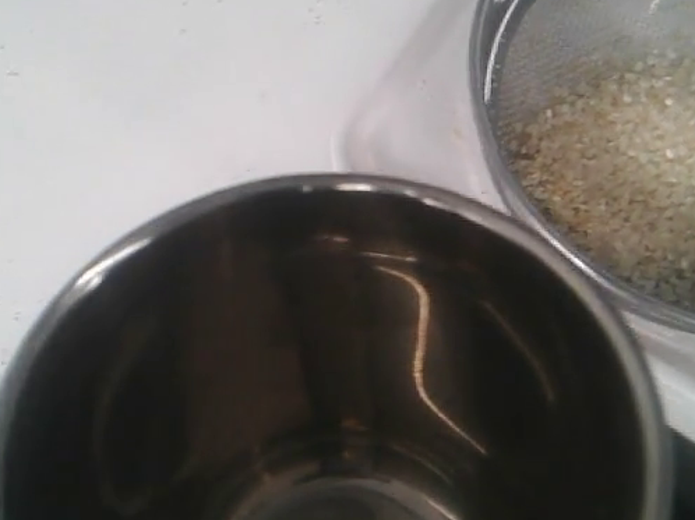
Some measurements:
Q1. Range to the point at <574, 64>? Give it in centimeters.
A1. 31.0 cm.

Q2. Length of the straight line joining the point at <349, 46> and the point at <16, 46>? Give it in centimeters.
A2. 17.7 cm.

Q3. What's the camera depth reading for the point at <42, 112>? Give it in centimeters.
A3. 34.1 cm.

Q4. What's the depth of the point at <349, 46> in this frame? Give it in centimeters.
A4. 33.3 cm.

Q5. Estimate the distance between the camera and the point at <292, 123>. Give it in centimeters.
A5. 32.5 cm.

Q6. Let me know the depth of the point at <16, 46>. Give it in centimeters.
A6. 35.4 cm.

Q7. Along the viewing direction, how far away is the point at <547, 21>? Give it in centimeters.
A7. 31.2 cm.

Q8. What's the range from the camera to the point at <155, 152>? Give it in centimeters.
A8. 32.8 cm.

